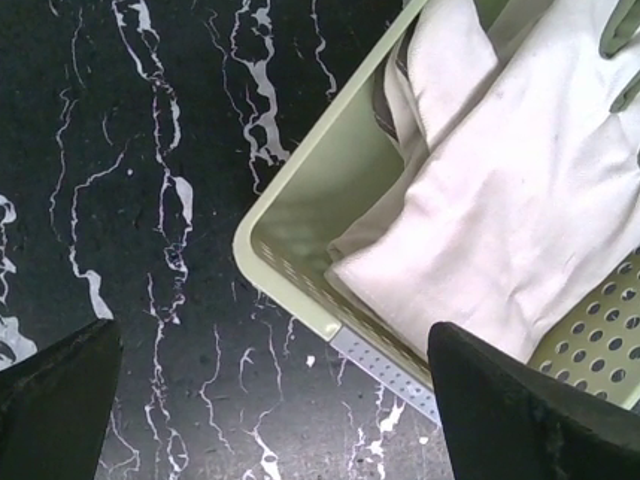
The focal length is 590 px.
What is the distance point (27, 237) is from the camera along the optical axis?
315 mm

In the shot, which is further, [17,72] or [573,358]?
[573,358]

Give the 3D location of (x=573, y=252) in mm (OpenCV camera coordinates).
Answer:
(140, 7, 334)

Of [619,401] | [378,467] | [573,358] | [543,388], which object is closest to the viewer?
[543,388]

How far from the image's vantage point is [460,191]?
30.8 centimetres

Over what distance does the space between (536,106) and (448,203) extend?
0.06m

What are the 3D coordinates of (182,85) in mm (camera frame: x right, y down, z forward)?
(-76, -86, 323)

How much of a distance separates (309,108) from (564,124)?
136 millimetres

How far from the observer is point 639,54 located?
311mm

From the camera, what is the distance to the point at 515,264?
0.33 meters

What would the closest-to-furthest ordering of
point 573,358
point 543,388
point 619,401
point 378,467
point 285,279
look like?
point 543,388, point 285,279, point 619,401, point 573,358, point 378,467

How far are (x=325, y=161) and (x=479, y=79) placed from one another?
0.09 metres

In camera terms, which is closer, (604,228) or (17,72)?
(17,72)

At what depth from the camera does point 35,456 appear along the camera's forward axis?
9.4cm

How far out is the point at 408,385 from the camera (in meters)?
0.27

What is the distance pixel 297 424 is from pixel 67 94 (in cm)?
23.3

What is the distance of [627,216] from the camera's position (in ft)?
1.08

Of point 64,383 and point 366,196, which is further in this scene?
point 366,196

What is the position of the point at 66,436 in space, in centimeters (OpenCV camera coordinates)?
(-4.9, 3.8, 10.8)

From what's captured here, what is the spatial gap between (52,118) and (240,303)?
0.15 metres

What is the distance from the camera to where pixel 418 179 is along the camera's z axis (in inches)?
11.62

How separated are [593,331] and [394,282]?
0.389 ft

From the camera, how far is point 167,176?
1.070ft
